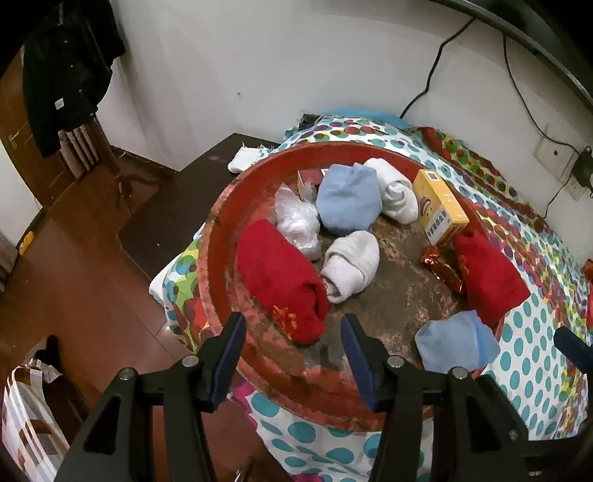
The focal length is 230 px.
depth of the spot at pixel x=139, y=197
Answer: Its depth is about 111.1 centimetres.
depth of the spot at pixel x=416, y=137
Answer: Its depth is about 35.5 centimetres.
depth of the spot at pixel x=300, y=365
Answer: Its depth is about 17.5 centimetres.
depth of the spot at pixel x=306, y=369
Answer: Its depth is about 17.3 centimetres.
depth of the spot at pixel x=265, y=131
Answer: Its depth is about 60.7 centimetres.
depth of the spot at pixel x=177, y=370
Answer: Its depth is about 6.7 centimetres.
Compute the depth of the spot at pixel x=335, y=248 in camera coordinates.
Answer: Roughly 19.2 centimetres.
